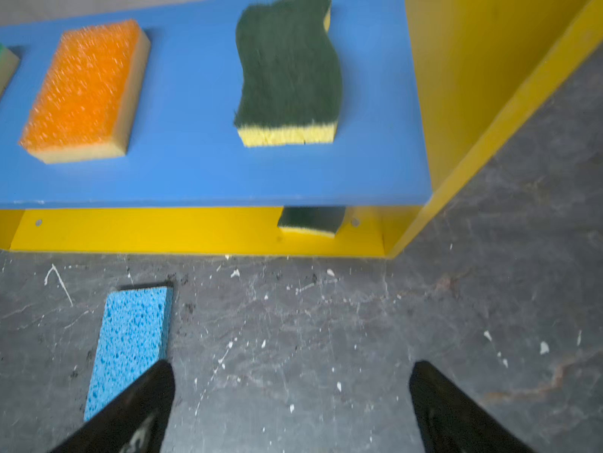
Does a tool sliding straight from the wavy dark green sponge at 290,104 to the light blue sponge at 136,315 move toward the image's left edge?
yes
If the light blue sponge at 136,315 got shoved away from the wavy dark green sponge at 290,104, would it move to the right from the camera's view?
no
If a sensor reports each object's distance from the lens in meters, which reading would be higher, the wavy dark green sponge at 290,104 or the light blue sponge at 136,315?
the light blue sponge
